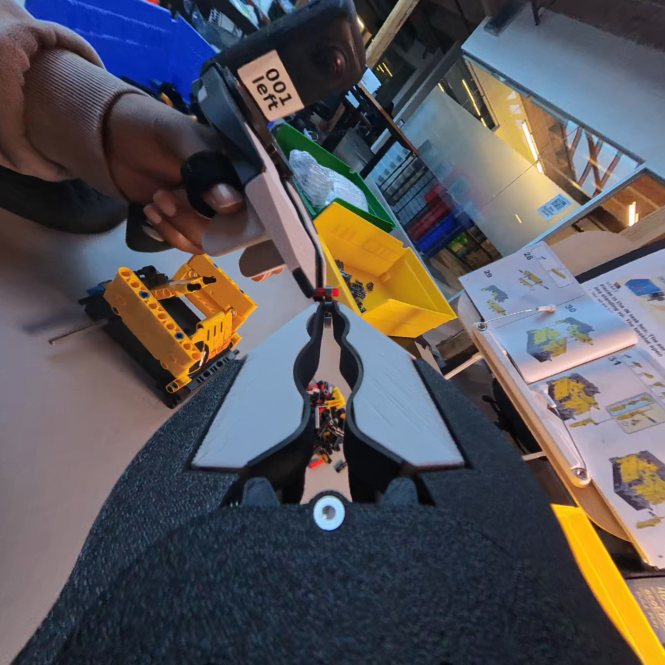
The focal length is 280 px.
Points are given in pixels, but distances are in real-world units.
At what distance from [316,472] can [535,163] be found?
16.579ft

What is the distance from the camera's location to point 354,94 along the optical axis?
3334 mm

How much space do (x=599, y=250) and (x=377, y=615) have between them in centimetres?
51.8

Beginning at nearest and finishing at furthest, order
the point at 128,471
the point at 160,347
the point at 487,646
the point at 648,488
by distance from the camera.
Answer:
the point at 487,646 < the point at 128,471 < the point at 160,347 < the point at 648,488

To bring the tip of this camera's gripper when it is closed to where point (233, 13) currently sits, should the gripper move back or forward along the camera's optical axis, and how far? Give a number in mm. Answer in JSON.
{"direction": "forward", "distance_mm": 1616}

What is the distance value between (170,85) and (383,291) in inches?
21.42

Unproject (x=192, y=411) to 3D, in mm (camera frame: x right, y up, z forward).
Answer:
(-38, -22, 76)

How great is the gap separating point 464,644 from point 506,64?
6.305 m

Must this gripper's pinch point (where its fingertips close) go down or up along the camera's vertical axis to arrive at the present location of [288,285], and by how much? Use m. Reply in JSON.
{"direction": "up", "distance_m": 0.057}

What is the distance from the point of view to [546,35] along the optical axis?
12.516 feet

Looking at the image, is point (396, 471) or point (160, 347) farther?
point (160, 347)

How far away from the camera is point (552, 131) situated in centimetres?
374.2

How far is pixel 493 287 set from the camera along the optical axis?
1.357 feet

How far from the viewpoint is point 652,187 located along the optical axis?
302.7cm

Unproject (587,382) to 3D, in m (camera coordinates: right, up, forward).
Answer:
(0.299, -0.059, 0.327)

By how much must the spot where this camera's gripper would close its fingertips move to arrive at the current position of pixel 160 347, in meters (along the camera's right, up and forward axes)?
(-0.116, -0.025, 0.036)

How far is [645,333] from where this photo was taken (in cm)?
33.0

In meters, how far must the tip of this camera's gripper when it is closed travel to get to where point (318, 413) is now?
0.192

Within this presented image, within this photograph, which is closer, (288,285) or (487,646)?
(487,646)

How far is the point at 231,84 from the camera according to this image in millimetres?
157

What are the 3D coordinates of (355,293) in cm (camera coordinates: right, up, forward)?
(4.2, 7.1, 50.4)

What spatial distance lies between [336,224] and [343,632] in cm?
53.0

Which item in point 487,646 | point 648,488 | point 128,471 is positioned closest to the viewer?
point 487,646

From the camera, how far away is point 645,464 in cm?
28.4

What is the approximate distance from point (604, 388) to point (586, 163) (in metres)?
4.688

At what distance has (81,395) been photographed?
0.622 ft

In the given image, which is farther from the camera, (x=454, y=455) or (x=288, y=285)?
(x=288, y=285)
